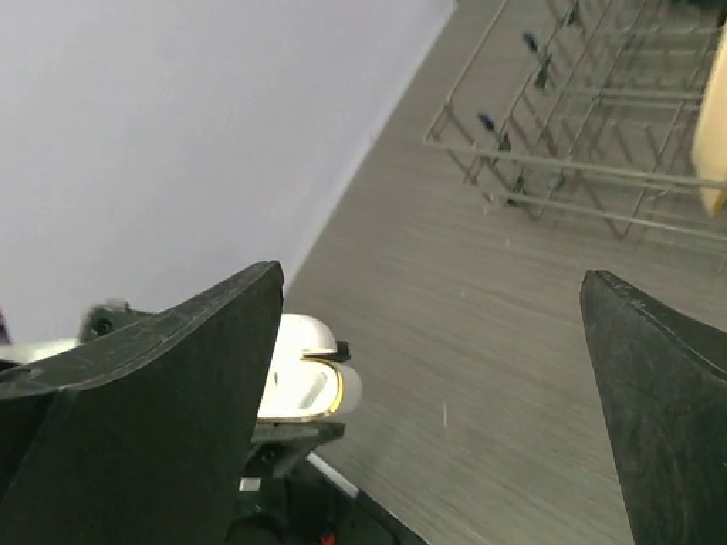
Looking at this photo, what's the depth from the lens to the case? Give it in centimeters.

~21.2 centimetres.

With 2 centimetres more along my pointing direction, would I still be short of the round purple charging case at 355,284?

I don't see the round purple charging case anywhere in the frame.

